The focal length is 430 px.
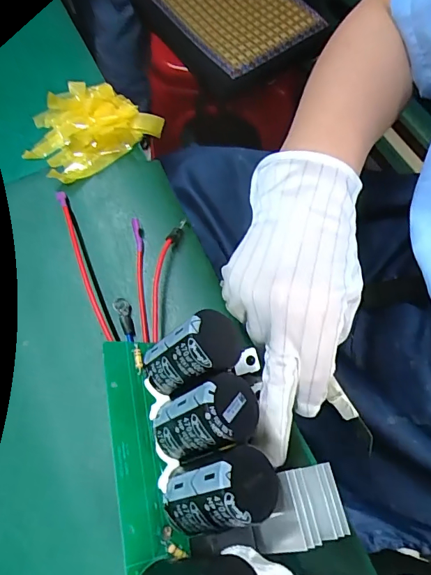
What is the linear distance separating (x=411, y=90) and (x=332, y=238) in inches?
6.78

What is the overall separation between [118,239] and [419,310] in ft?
0.881

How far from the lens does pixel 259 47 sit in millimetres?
733

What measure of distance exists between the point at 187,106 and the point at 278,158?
619mm

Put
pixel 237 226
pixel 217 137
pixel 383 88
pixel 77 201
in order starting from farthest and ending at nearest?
pixel 217 137 → pixel 237 226 → pixel 77 201 → pixel 383 88

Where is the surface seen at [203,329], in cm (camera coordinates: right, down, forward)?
(-0.6, 2.2, 22.8)

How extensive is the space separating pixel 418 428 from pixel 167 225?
27.2 cm

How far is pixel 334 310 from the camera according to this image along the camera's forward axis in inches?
9.51

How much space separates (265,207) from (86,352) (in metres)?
0.163

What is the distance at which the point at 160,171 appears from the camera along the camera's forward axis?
0.379 metres

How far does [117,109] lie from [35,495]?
1.015ft

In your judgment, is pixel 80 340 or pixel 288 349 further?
pixel 80 340

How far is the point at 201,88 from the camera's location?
0.772 m

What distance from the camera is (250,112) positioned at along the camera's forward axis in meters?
0.819

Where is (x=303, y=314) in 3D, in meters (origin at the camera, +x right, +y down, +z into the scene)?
(0.049, 0.015, 0.237)

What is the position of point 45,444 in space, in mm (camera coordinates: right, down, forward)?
(-115, 106, 289)

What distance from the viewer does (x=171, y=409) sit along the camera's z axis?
0.230 meters

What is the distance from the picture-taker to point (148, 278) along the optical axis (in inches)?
13.30

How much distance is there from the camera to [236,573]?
176mm

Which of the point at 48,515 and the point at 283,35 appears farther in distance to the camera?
the point at 283,35

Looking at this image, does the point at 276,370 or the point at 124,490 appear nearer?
the point at 124,490

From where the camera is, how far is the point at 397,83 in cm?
32.8

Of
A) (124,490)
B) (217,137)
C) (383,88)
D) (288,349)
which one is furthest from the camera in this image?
(217,137)
